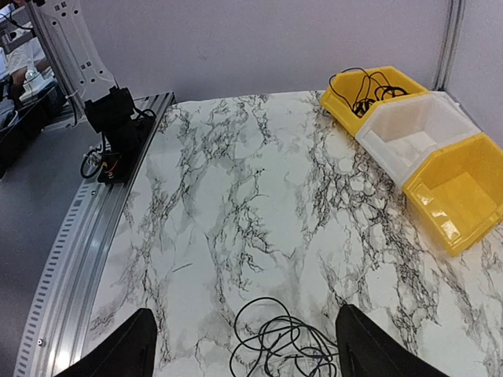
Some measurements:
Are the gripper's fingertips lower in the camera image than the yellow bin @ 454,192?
Yes.
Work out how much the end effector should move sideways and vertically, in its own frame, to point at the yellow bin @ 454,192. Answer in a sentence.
The alignment correction needed for the yellow bin @ 454,192 in the end effector's frame is 13 inches right and 3 inches down.
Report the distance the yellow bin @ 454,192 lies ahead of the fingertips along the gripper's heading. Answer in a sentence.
The axial distance from the jaws to the yellow bin @ 454,192 is 9 inches.
